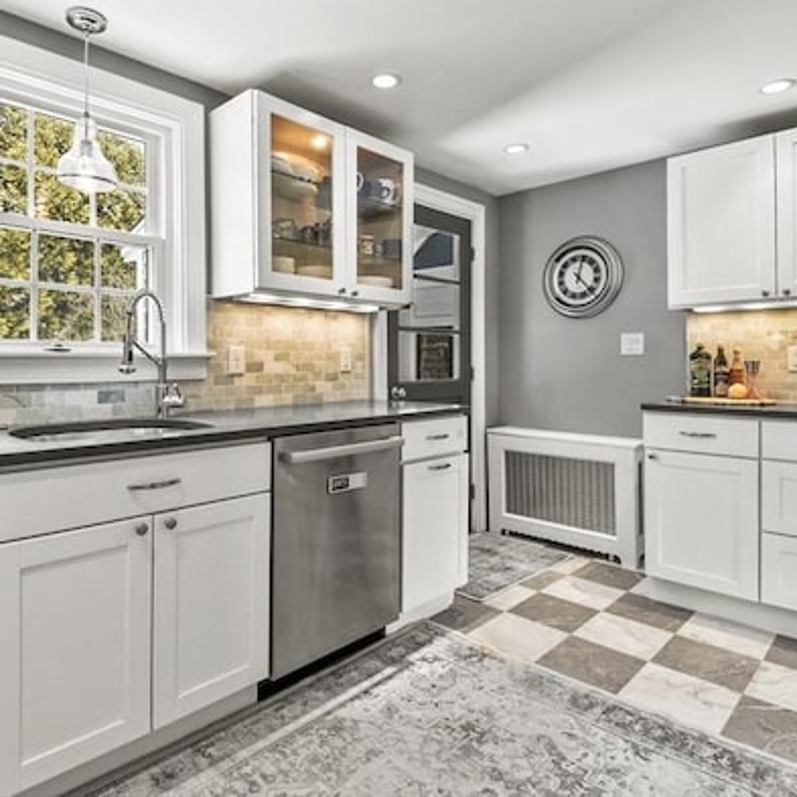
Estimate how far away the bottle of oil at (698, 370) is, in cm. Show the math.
Opposite edges: (700, 343), (700, 397)
Actual size ≈ 29.3 cm
Size in pixels = 397 - 343 = 54 px
Focal length ≈ 600 px
Depth = focal length * actual size / size in pixels = 600 * 29.3 / 54 = 325.6 cm
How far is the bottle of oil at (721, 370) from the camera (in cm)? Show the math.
Opposite edges: (721, 345), (721, 397)
Actual size ≈ 27.8 cm
Size in pixels = 397 - 345 = 52 px
Depth = focal length * actual size / size in pixels = 600 * 27.8 / 52 = 320.8 cm
